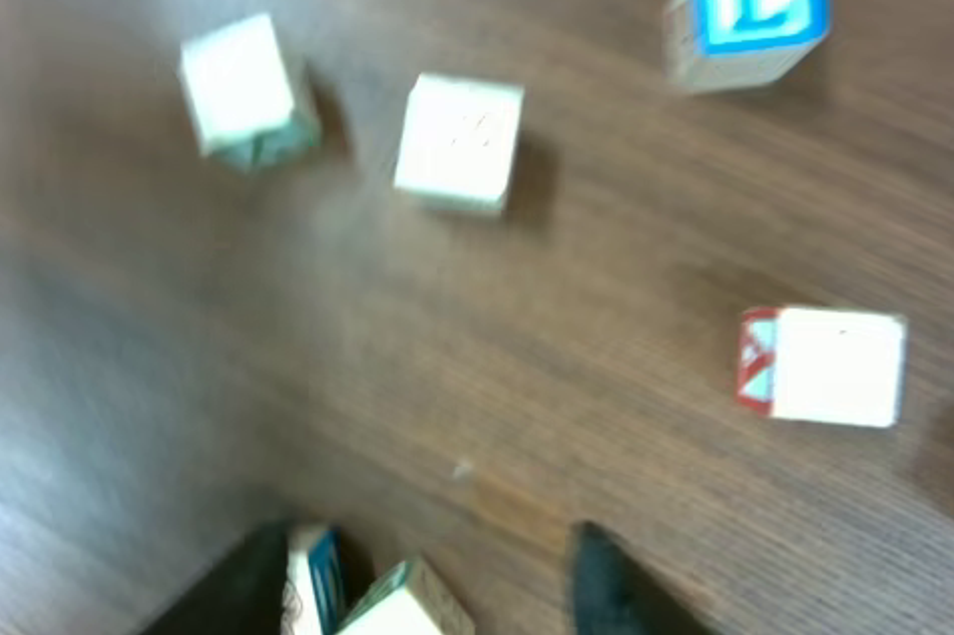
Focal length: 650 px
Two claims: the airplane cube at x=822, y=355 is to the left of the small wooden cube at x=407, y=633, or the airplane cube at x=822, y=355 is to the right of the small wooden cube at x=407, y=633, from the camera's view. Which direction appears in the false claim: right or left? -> Left
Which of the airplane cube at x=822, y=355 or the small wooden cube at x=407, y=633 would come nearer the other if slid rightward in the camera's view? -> The small wooden cube
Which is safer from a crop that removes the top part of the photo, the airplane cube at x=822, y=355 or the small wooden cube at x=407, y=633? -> The small wooden cube
